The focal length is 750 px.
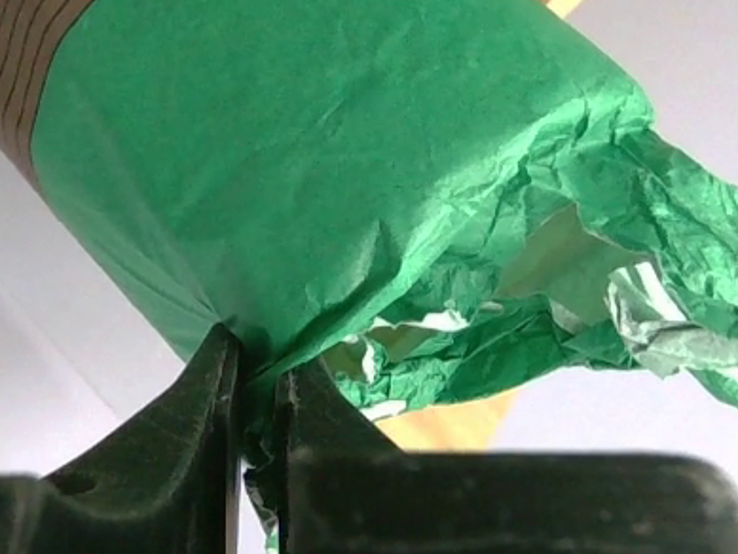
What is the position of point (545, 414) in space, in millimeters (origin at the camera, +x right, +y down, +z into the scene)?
(124, 97, 547)

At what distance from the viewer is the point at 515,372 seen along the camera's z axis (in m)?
0.161

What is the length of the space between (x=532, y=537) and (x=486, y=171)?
8.8cm

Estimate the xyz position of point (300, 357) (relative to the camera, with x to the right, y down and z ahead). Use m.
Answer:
(-0.011, 0.013, 0.121)

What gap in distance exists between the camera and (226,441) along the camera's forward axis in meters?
0.085

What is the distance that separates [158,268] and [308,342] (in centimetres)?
3.4

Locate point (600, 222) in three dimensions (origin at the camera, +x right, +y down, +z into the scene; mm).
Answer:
(42, -10, 141)

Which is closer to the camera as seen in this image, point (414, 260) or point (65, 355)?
point (414, 260)

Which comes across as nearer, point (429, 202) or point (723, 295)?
point (429, 202)

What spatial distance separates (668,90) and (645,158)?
384 mm

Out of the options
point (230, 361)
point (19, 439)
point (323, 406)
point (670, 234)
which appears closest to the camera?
point (323, 406)

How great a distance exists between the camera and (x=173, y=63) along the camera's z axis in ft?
0.411

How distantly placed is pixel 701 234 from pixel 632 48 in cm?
38.4

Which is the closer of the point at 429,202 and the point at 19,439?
the point at 429,202

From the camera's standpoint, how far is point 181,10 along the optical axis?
0.126 meters

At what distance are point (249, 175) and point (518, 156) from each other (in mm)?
43

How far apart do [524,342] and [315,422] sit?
78 mm

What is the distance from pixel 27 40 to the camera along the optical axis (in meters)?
0.134

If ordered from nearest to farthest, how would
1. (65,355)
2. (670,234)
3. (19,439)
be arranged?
(670,234), (19,439), (65,355)

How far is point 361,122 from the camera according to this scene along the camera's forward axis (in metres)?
0.119

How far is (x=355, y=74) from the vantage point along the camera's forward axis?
0.398ft

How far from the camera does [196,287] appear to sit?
0.428 feet

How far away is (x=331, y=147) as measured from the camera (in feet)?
0.392
